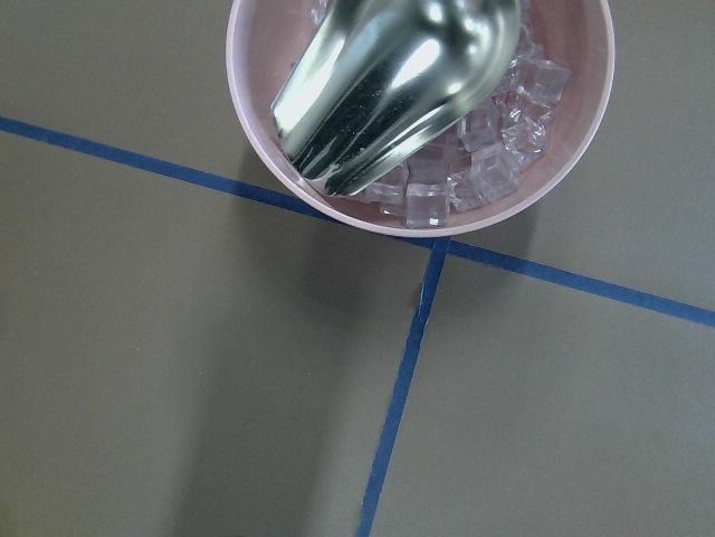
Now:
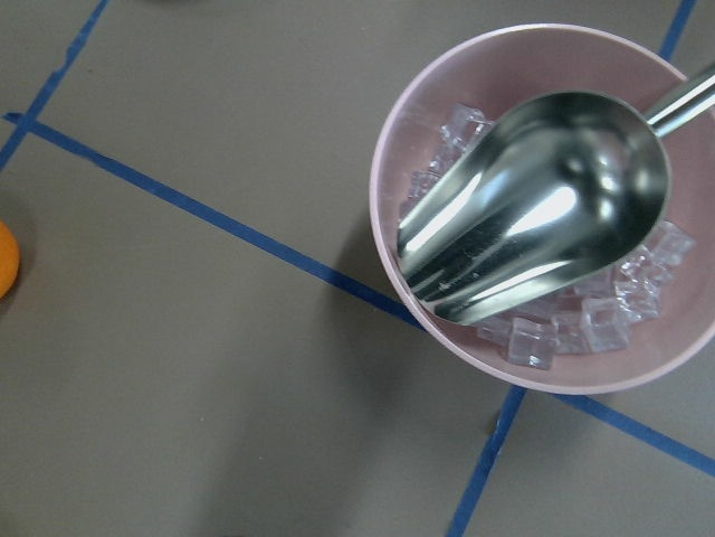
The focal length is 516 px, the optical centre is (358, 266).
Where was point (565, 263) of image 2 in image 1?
[440, 113]
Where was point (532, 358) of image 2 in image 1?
[432, 220]
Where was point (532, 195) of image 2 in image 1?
[398, 53]
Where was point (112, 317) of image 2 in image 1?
[30, 269]
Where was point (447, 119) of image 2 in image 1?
[313, 2]
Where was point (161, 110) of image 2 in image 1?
[38, 57]
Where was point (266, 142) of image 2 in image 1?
[148, 68]
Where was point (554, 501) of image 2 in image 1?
[488, 358]
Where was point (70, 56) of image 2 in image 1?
out of view
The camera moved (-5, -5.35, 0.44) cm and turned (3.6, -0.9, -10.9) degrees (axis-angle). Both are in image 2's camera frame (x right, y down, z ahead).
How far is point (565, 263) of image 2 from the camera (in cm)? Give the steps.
In image 1: (440, 113)
Lens distortion: small
Corrected for the turn = (440, 113) rotated by (-3.6, 0.9, 10.9) degrees = (471, 166)
Shift in y = 166 - 263 = -97 px
Pixels from centre = 166 - 266 = -100 px
Depth = (focal length * move down - pixels from centre * move ahead) / shift = (516 * (-5.35) - (-100) * 0.44) / (-97) = (-2760.6 - (-44)) / (-97) = -2716.6 / (-97) = 28.0 cm
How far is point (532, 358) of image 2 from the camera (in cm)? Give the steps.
In image 1: (432, 220)
Lens distortion: small
Corrected for the turn = (432, 220) rotated by (-3.6, 0.9, 10.9) degrees = (444, 268)
Shift in y = 268 - 358 = -90 px
Pixels from centre = 268 - 266 = 2 px
Depth = (focal length * move down - pixels from centre * move ahead) / shift = (516 * (-5.35) - 2 * 0.44) / (-90) = (-2760.6 - 0.88) / (-90) = -2761.48 / (-90) = 30.7 cm
